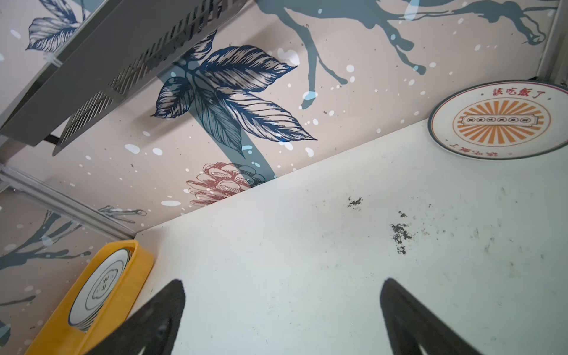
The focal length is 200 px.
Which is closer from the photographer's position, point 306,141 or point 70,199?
point 306,141

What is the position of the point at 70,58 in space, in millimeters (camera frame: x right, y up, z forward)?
(-225, 115, 211)

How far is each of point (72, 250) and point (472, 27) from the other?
1.109 meters

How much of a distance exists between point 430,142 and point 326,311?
337 mm

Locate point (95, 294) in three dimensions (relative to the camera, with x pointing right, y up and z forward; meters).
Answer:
(-0.502, -0.301, 0.532)

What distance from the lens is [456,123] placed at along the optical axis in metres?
0.369

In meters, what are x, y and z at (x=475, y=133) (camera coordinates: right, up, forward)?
(0.329, 0.066, 0.340)

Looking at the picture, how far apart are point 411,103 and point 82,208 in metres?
0.985

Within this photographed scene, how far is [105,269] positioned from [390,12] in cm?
89.3

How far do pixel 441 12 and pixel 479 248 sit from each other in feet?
1.107

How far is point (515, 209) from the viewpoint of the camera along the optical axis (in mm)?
259

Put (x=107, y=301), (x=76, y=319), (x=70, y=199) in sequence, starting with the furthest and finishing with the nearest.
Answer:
(x=70, y=199) → (x=76, y=319) → (x=107, y=301)

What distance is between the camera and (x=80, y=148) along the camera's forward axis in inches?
20.08

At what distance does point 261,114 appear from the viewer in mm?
445

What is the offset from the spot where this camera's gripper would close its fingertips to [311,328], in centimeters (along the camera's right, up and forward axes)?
(4.2, -16.0, 19.6)

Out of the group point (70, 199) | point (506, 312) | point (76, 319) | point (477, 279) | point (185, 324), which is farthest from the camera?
point (70, 199)

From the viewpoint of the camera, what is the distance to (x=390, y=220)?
0.328 meters

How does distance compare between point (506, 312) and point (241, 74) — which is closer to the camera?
point (506, 312)

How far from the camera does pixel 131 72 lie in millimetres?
237

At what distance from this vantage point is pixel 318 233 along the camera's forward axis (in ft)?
1.235

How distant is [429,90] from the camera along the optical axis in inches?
15.68

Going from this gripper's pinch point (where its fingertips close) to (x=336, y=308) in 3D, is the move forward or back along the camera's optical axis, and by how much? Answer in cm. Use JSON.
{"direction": "forward", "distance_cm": 19.6}

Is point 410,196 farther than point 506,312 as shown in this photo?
Yes

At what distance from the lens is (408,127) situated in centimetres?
42.5

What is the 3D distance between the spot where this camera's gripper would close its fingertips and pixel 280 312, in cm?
28.0

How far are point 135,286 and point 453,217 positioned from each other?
0.698 metres

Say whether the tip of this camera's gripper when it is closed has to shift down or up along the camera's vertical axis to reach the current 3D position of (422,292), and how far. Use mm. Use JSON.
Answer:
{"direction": "down", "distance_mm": 91}
